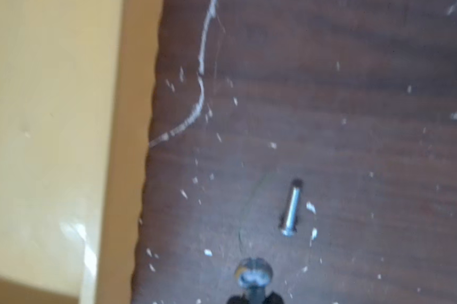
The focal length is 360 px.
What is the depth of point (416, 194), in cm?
17.6
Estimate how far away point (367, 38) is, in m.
0.170
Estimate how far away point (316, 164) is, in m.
0.180
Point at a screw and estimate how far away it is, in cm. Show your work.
Location: (287, 224)
Endpoints: (286, 236), (294, 179)
Size in the image = sqrt((294 - 286)**2 + (236 - 179)**2) = 58 px
Real size ~ 2.8 cm
Distance = focal length * real size / size in the image = 360 * 2.8 / 58 = 17.4 cm
